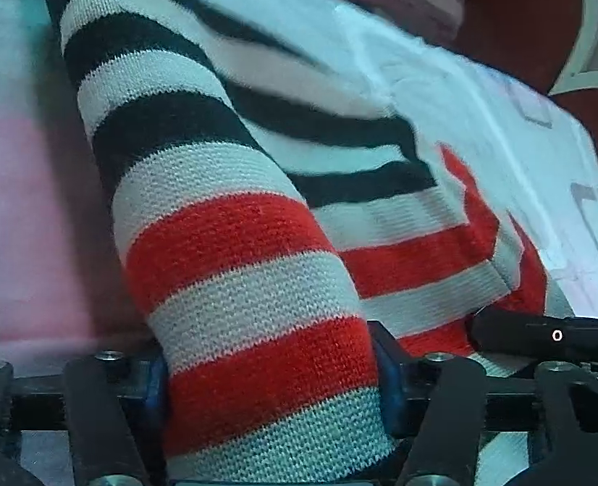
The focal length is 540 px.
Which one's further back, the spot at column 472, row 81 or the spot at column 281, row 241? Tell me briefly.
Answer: The spot at column 472, row 81, by depth.
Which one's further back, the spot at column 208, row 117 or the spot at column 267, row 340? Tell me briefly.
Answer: The spot at column 208, row 117, by depth.
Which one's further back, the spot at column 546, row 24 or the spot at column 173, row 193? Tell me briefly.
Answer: The spot at column 546, row 24, by depth.
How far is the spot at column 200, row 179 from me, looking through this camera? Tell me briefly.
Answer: Somewhere near 12.8 cm.
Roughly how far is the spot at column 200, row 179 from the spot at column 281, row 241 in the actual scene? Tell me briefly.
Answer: Around 2.4 cm.
